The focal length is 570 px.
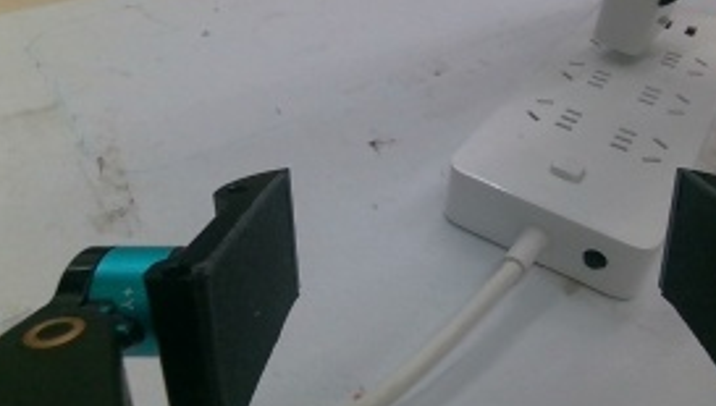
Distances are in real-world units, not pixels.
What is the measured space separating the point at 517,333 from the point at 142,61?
0.267 m

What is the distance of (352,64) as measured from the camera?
341 millimetres

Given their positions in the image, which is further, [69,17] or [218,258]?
[69,17]

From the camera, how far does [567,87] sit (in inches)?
10.40

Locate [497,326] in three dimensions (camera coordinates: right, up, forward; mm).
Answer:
(51, -45, 205)

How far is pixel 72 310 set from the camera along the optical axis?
7.6 centimetres

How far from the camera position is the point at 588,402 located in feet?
0.596

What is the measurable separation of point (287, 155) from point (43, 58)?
0.573 ft

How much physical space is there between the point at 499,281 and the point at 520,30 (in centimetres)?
22.8

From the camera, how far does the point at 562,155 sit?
0.746ft

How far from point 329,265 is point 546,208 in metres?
0.088

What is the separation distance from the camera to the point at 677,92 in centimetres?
25.9

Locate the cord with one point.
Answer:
(399,386)

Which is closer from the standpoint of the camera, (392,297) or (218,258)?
(218,258)

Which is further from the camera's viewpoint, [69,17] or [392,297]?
[69,17]

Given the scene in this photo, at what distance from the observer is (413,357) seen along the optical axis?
0.189 m

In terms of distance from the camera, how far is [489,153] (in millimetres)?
230

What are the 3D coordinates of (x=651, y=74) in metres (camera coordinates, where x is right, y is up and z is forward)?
(0.149, 0.066, 0.272)
